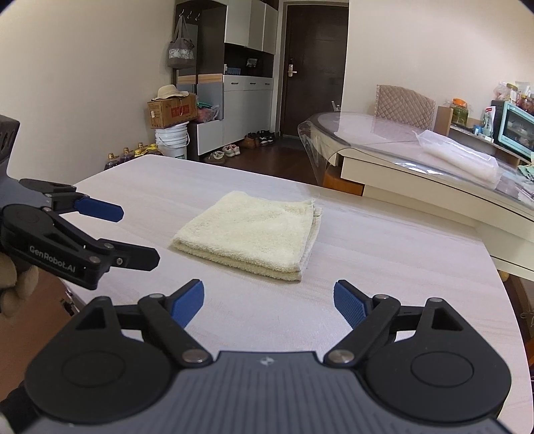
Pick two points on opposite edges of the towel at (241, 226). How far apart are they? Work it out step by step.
True size ≈ 14.3 cm
Endpoints: (197, 216), (313, 243)
Size in the image = sqrt((313 - 197)^2 + (243 - 216)^2) = 119 px
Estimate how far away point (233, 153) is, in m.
2.51
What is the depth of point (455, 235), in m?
0.32
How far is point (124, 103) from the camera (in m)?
1.55
